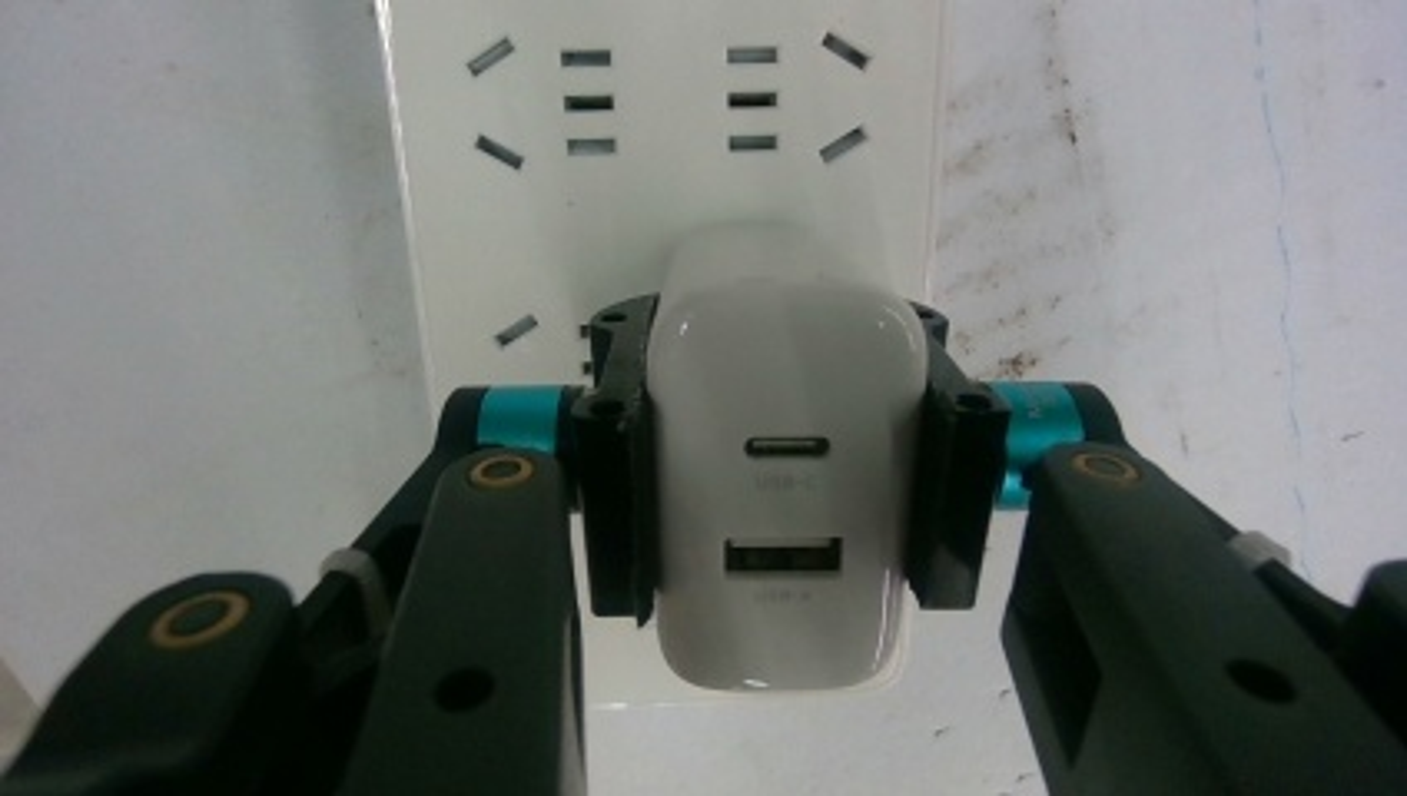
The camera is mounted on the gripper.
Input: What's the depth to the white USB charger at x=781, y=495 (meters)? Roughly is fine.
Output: 0.09
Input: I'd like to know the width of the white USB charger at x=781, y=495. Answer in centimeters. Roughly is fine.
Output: 3
